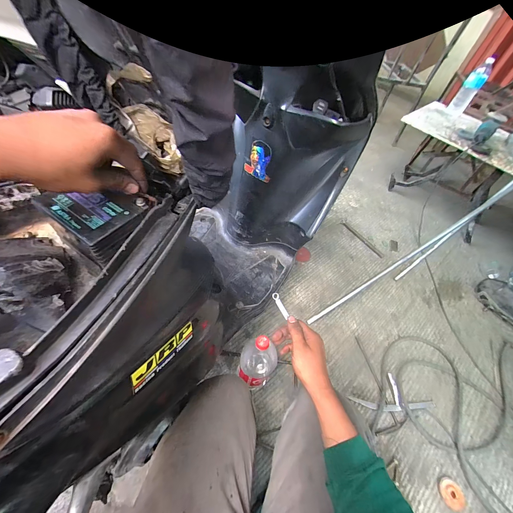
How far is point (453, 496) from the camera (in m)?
0.681
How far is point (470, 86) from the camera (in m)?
1.209
